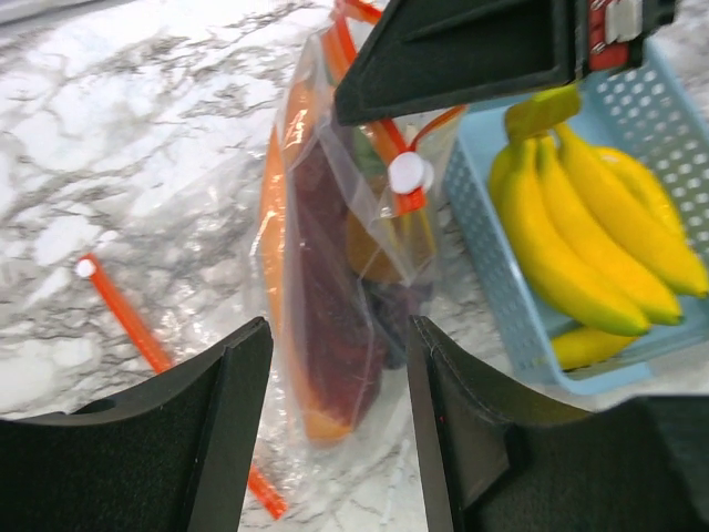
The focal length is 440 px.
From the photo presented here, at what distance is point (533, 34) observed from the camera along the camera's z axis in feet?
0.42

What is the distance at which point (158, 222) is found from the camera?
0.39 meters

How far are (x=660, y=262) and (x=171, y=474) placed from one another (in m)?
0.34

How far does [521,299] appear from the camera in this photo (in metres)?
0.31

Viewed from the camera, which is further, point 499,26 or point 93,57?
point 93,57

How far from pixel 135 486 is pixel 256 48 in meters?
0.49

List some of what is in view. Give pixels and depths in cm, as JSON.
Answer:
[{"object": "thin orange strip", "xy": [123, 314], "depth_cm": 34.9}]

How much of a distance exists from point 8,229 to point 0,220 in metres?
0.01

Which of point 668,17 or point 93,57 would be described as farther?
point 93,57

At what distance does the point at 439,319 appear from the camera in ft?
1.24

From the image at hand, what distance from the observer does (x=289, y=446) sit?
338 millimetres

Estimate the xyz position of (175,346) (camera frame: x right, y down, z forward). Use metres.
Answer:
(-0.151, 0.061, 0.356)

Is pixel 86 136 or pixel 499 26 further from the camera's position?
pixel 86 136

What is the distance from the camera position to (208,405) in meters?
0.09

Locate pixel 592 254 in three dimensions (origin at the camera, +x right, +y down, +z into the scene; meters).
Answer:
(0.175, -0.013, 0.323)

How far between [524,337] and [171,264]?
0.30m

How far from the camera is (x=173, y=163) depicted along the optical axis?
410mm

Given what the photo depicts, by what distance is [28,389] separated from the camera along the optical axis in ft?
1.11
